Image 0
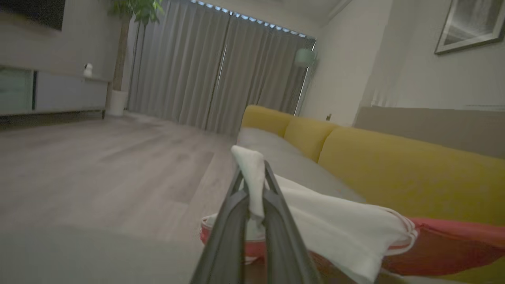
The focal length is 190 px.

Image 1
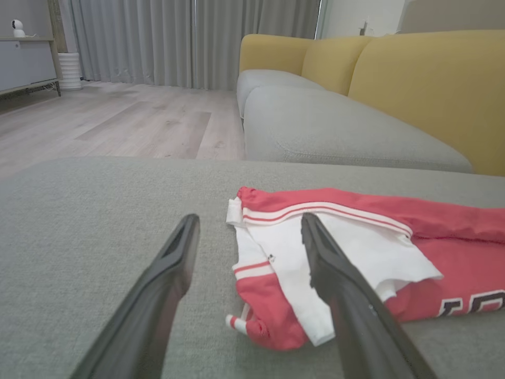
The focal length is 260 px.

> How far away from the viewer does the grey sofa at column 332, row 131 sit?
Roughly 0.69 m
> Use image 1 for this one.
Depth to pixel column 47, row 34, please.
Roughly 2.51 m
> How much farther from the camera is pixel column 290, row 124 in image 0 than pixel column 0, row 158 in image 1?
1.42 m
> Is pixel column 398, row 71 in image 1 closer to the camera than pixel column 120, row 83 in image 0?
Yes
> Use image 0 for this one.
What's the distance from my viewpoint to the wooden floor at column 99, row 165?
Roughly 1.23 m
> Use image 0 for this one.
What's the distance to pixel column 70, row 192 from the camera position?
Roughly 0.90 m
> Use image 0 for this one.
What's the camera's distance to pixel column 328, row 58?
Roughly 2.62 m
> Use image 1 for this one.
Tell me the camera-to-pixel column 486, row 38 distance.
Roughly 0.75 m
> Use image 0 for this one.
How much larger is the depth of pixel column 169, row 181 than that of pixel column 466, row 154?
Roughly 0.67 m
